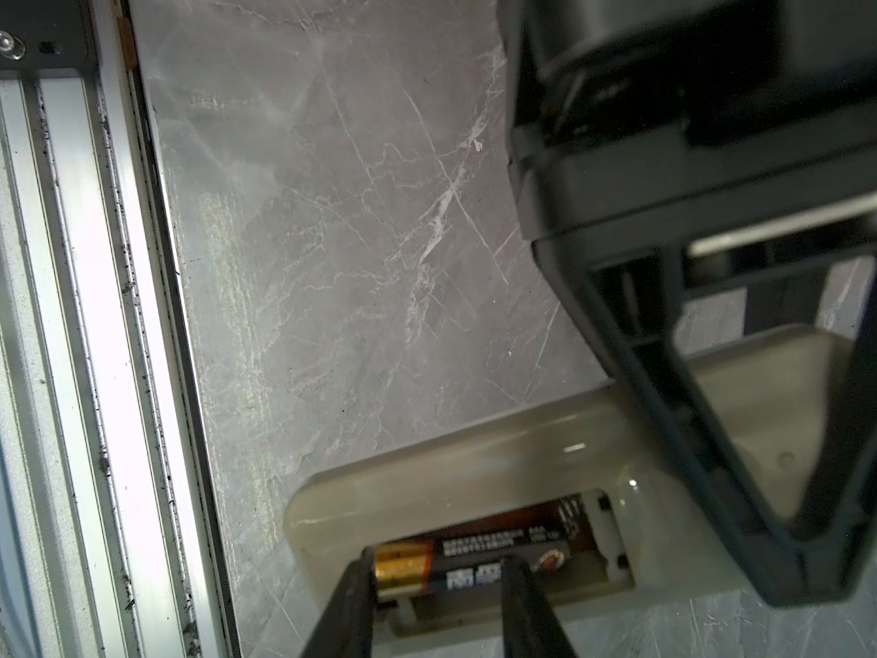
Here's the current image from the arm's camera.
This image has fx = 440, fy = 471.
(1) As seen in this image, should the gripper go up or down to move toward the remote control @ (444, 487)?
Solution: up
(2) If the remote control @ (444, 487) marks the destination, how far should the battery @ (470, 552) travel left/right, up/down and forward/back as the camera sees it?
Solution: 6 mm left, 14 mm up, 0 mm forward
